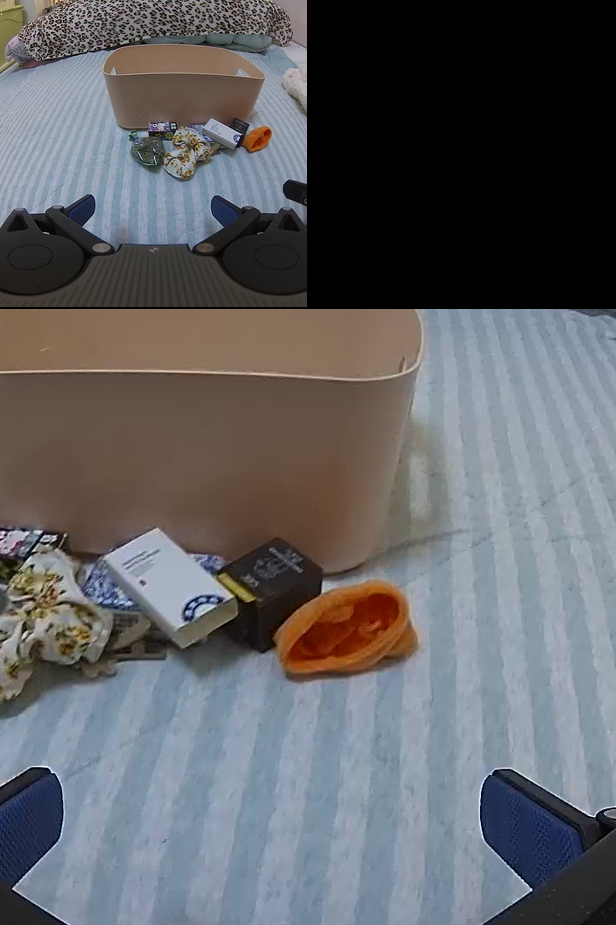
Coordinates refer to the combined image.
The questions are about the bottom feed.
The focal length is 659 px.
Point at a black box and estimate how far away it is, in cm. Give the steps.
Location: (272, 587)
Edges: (224, 633), (297, 549)
Apparent size = √((297 − 224)² + (633 − 549)²) = 111 px
Actual size ≈ 5.2 cm
Depth = focal length × actual size / apparent size = 659 × 5.2 / 111 = 30.9 cm
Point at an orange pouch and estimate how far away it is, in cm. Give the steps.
Location: (346, 626)
Edges: (275, 647), (410, 616)
Apparent size = √((410 − 275)² + (647 − 616)²) = 139 px
Actual size ≈ 6.0 cm
Depth = focal length × actual size / apparent size = 659 × 6.0 / 139 = 28.4 cm
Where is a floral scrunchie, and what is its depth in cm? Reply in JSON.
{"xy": [31, 631], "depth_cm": 27.0}
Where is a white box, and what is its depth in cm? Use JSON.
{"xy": [171, 598], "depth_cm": 27.6}
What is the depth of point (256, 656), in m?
0.303
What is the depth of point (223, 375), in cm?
25.8
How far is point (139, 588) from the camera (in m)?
0.279
